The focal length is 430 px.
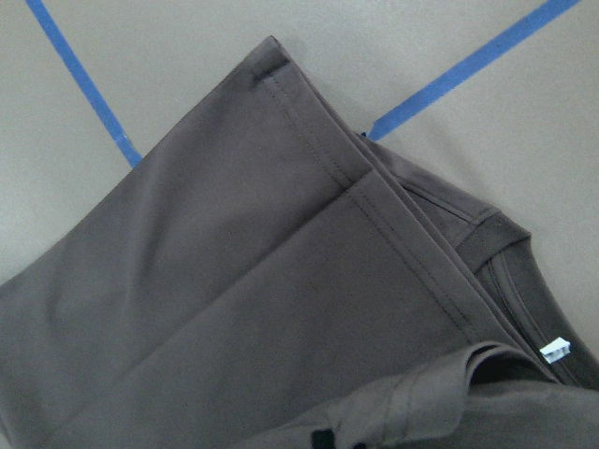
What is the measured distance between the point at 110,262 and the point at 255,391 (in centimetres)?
12.7

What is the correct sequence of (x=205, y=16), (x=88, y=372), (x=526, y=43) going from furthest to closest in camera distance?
(x=88, y=372)
(x=205, y=16)
(x=526, y=43)

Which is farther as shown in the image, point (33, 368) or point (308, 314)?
point (33, 368)

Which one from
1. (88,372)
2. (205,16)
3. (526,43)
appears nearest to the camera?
(526,43)

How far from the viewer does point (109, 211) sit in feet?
0.935

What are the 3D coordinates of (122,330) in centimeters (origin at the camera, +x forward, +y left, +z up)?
(28.8, 11.9, -7.2)

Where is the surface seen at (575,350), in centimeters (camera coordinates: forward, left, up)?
(22.7, -14.5, -6.7)

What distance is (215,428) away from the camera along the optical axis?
0.914 feet

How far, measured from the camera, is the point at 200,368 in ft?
0.911

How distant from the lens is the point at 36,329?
0.993 feet

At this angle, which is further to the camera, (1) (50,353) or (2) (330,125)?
(1) (50,353)

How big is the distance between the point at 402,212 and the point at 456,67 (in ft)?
0.271

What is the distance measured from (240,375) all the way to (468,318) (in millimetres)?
141

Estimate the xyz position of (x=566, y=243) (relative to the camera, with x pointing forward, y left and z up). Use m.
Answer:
(0.227, -0.140, -0.011)

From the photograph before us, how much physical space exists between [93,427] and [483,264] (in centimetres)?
27.8

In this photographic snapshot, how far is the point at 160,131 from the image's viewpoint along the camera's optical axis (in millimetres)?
274

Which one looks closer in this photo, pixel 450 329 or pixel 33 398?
pixel 450 329

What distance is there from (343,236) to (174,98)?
0.135m

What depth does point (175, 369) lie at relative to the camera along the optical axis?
0.282 metres

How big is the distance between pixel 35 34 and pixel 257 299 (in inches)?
9.19

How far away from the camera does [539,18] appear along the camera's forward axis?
223 millimetres

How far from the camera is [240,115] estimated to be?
0.851 feet

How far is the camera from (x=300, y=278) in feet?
0.843
